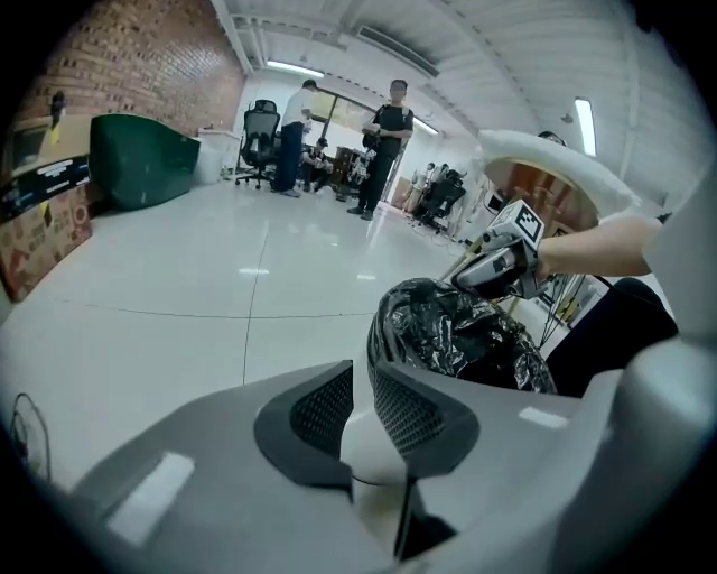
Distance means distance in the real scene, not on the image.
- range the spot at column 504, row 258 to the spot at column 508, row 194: 1.0 metres
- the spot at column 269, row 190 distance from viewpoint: 2.0 metres
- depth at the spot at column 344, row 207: 2.3 metres
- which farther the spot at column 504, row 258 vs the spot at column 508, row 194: the spot at column 508, row 194
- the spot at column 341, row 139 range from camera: 3.9 metres
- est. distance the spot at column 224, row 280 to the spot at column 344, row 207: 2.1 metres
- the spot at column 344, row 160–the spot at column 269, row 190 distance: 2.3 metres
